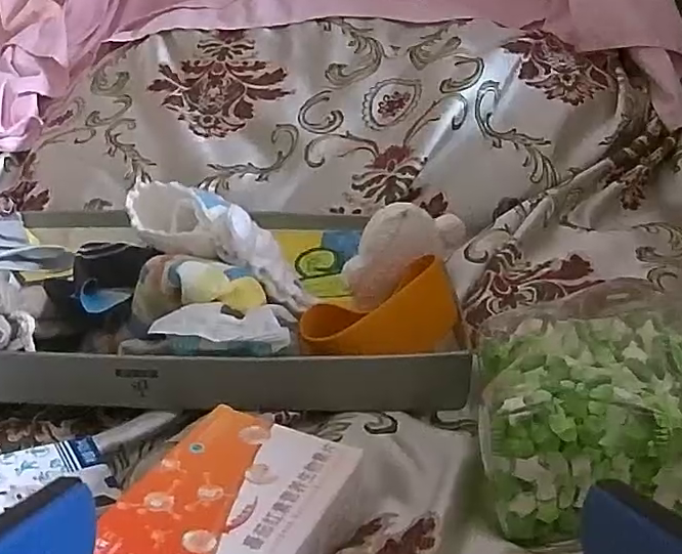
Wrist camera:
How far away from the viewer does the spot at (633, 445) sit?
29.0 centimeters.
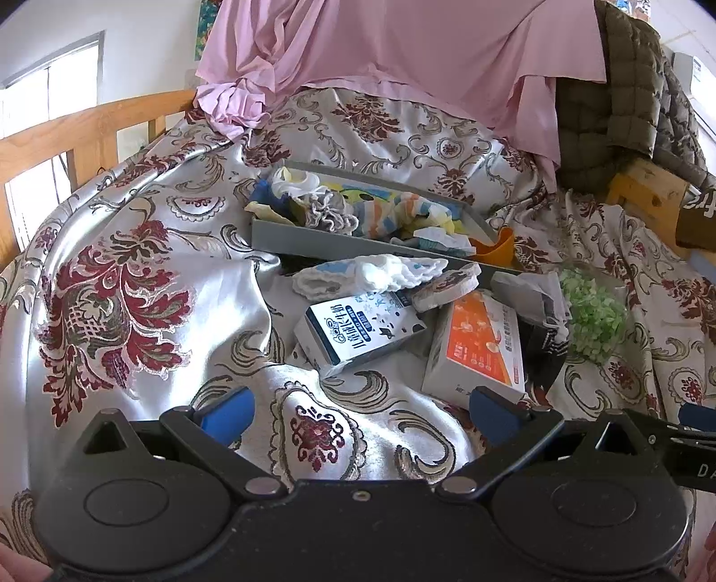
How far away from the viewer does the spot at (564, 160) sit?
71.6 centimeters.
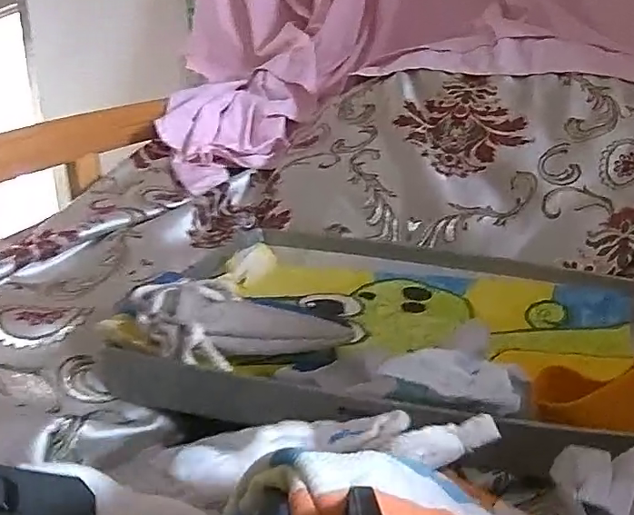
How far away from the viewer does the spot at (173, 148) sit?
87.6 centimeters.
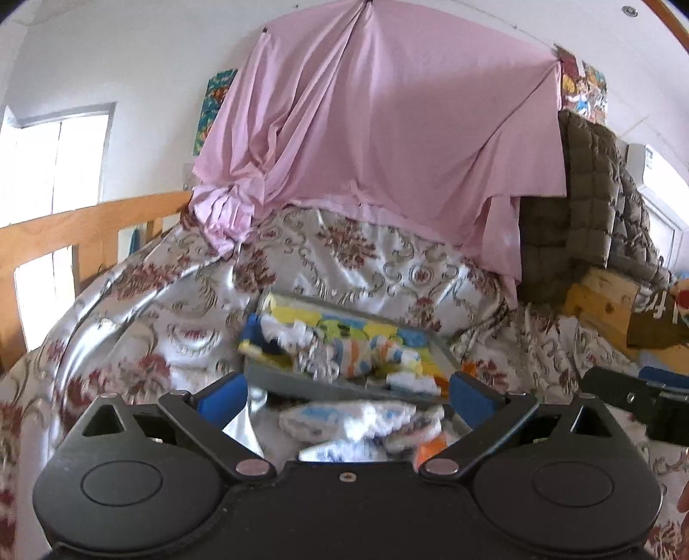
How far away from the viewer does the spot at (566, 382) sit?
49.9 centimeters.
